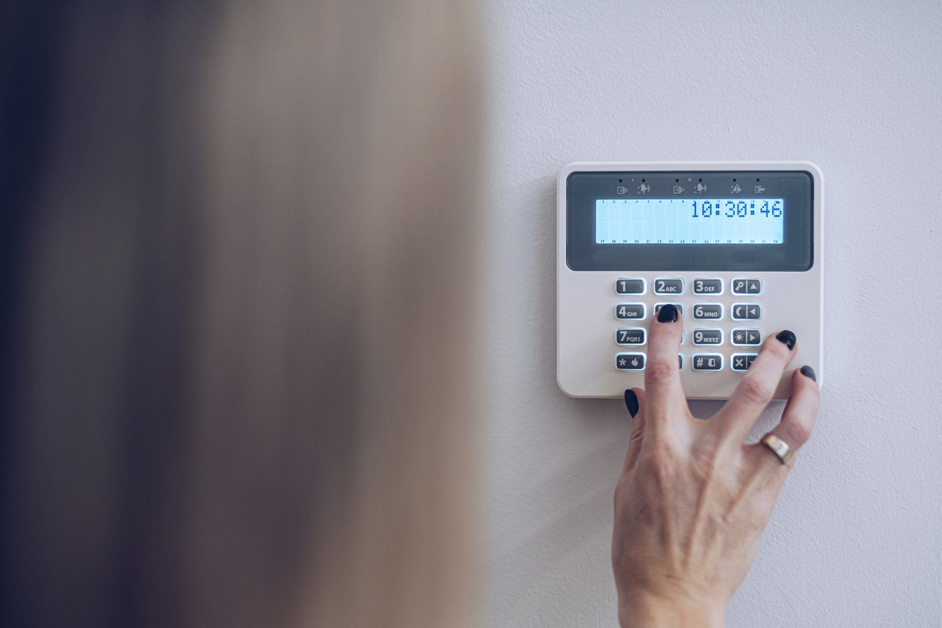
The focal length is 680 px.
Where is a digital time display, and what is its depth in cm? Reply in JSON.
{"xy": [690, 221], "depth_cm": 35.8}
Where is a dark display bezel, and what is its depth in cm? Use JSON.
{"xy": [691, 253], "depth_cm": 35.7}
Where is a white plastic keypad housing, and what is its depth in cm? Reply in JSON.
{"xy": [604, 299], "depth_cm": 35.8}
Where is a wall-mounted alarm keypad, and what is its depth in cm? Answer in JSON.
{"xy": [689, 267], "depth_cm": 35.6}
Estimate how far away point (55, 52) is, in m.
0.40
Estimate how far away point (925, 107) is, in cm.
36.8
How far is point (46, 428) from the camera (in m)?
0.39
